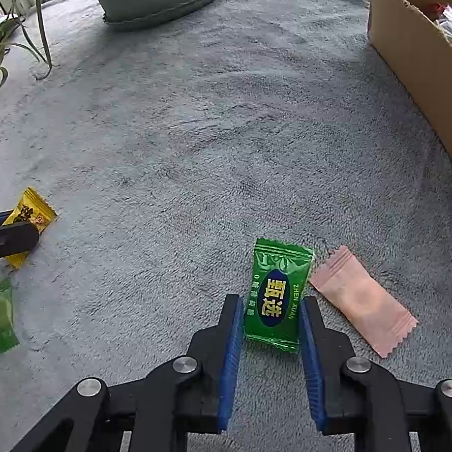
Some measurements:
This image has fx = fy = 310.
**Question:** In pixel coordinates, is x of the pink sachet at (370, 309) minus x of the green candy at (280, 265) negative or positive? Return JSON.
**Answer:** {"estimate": "positive"}

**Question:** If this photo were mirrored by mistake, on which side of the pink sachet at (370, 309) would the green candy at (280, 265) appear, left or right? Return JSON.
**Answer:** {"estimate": "right"}

